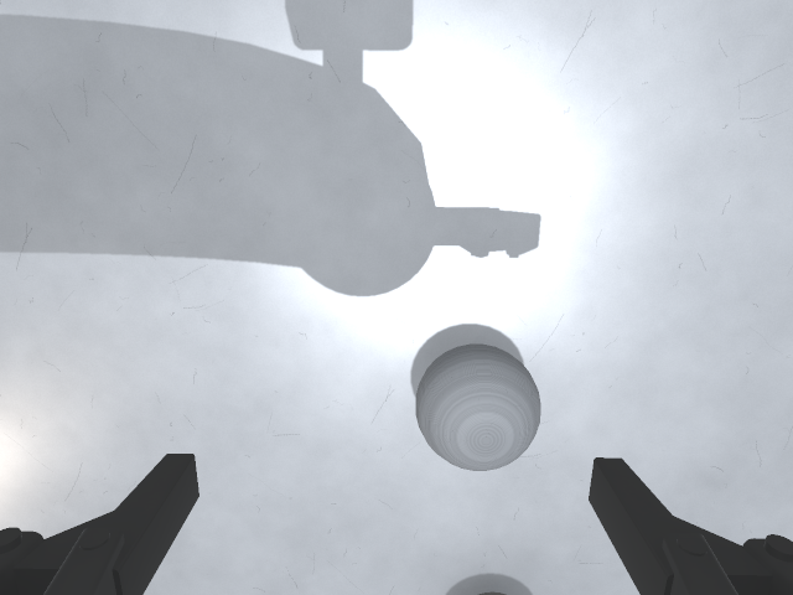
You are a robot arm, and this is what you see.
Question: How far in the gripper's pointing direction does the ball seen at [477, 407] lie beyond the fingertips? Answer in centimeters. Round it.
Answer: Something like 12 cm.

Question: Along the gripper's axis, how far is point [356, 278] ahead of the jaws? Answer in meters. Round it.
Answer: Approx. 0.18 m.

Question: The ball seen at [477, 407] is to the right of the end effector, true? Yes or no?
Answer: Yes

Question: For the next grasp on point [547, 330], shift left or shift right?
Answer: From what I can see, right.

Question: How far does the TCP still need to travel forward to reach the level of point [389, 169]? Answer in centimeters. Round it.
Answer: That'd be 18 cm.

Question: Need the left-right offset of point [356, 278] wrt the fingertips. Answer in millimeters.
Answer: That's 23 mm left.

